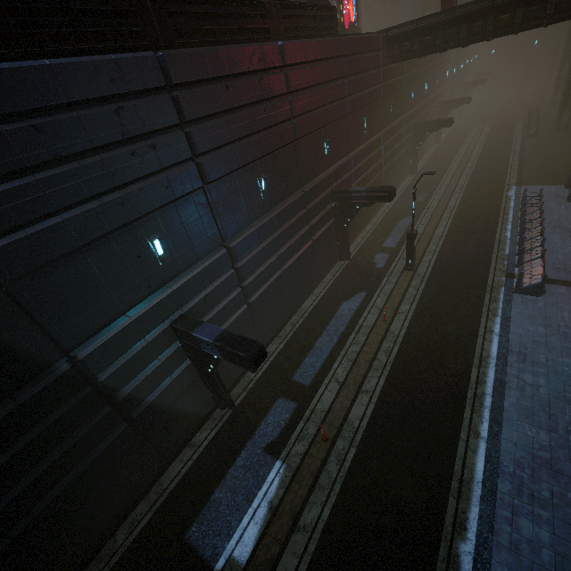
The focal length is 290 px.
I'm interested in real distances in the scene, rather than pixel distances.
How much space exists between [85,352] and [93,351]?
0.18 meters

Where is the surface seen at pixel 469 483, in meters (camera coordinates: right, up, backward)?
(5.40, -5.79, -8.37)

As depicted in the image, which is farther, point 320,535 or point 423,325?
point 423,325

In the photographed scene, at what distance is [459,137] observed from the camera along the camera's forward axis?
38.5 m

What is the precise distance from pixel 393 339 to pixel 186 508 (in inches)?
405

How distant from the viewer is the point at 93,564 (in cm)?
868

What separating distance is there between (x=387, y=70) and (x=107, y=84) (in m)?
21.2

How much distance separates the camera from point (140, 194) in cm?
797

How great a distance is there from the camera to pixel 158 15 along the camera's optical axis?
26.4ft

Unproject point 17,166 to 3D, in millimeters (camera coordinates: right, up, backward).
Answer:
(-5499, 2443, -5855)

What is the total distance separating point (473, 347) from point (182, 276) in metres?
12.0

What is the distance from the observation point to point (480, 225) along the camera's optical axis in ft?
64.4

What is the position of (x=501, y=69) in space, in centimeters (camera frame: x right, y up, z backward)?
(4372, 4372, -5769)

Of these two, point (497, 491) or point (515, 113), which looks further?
point (515, 113)

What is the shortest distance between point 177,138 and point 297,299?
1018cm

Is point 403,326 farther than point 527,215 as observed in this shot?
No

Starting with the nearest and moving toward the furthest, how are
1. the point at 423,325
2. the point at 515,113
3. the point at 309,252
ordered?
the point at 423,325, the point at 309,252, the point at 515,113

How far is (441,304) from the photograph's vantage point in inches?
566

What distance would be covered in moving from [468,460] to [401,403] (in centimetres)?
251

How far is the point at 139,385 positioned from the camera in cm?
897

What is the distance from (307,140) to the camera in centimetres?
1447

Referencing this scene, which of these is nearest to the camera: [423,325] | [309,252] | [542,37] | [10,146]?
[10,146]

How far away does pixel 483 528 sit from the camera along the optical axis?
7.54m
